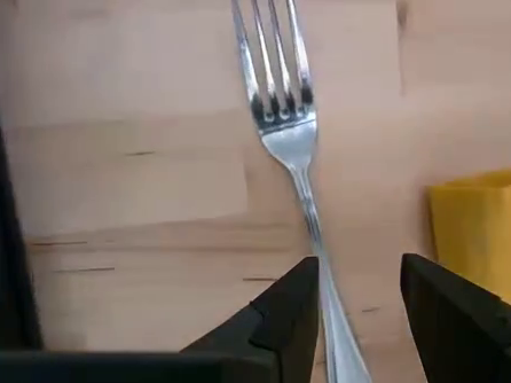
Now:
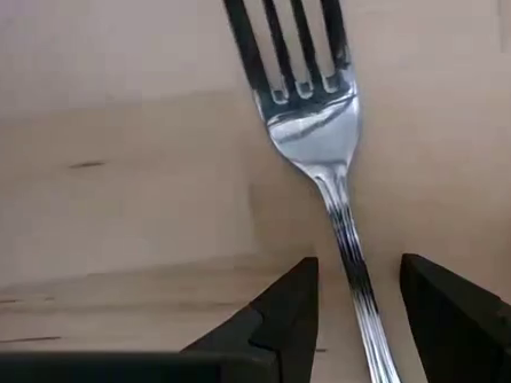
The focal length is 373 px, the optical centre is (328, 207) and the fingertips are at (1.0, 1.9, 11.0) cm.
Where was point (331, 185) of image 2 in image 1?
[300, 173]
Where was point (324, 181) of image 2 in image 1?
[295, 171]
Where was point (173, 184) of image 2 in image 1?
[195, 168]
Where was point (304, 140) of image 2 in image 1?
[283, 145]
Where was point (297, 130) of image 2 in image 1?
[279, 138]
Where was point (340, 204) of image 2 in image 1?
[305, 186]
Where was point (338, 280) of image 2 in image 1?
[297, 231]
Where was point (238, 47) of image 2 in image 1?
[242, 83]
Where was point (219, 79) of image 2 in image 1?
[227, 103]
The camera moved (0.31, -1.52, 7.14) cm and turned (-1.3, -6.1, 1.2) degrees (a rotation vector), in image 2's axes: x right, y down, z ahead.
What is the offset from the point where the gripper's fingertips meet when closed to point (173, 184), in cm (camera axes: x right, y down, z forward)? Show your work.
Match in image 1: (195, 168)
Lens distortion: small
Without the rotation = (195, 168) rotated by (1.3, 6.1, -1.2) degrees = (237, 163)
Shift in x = 237 - 173 = 64 px
Pixels from centre = 237 - 328 = -91 px
Depth = (focal length * move right - pixels from centre * move ahead) / shift = (373 * 0.31 - (-91) * 7.14) / 64 = (115.63 - (-649.74)) / 64 = 765.37 / 64 = 12.0 cm
Right of the camera = (x - centre x) * depth / focal length = (173 - 328) * 12.0 / 373 = -5.0 cm
Down from the camera = (y - centre y) * depth / focal length = (184 - 207) * 12.0 / 373 = -0.7 cm
Offset = (right, down, depth) - fingertips = (-5.0, -0.7, 12.0) - (1.0, 1.9, 11.0) = (-6.0, -2.6, 1.0) cm
Between the fingers? no
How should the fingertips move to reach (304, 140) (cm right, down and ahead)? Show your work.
Match in image 1: (283, 145)
Lens distortion: small
Without the rotation = (283, 145) rotated by (1.3, 6.1, -1.2) degrees = (321, 137)
Shift in x = 321 - 304 = 17 px
Pixels from centre = 321 - 328 = -7 px
Depth = (focal length * move right - pixels from centre * move ahead) / shift = (373 * 0.31 - (-7) * 7.14) / 17 = (115.63 - (-49.98)) / 17 = 165.61 / 17 = 9.7 cm
Right of the camera = (x - centre x) * depth / focal length = (304 - 328) * 9.7 / 373 = -0.6 cm
Down from the camera = (y - centre y) * depth / focal length = (140 - 207) * 9.7 / 373 = -1.7 cm
Offset = (right, down, depth) - fingertips = (-0.6, -1.7, 9.7) - (1.0, 1.9, 11.0) = (-1.6, -3.6, -1.3) cm
Between the fingers? no
